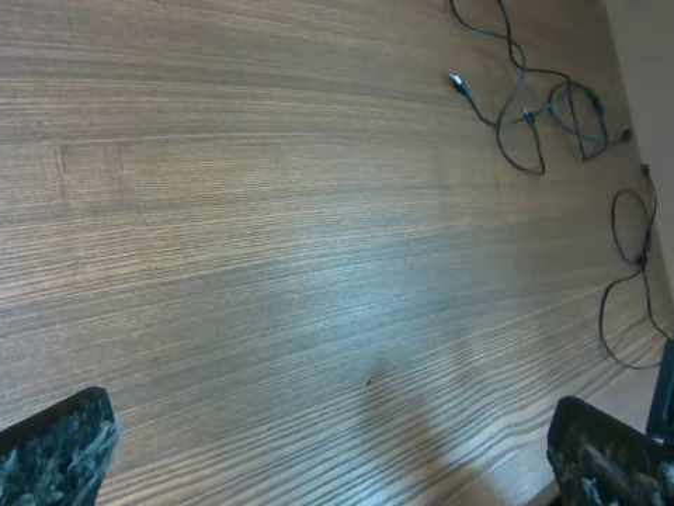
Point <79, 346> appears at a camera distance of 0.293 metres.
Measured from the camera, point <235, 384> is 0.347 metres away.
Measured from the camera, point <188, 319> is 0.335 metres away.
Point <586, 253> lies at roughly 0.679 metres from the camera.
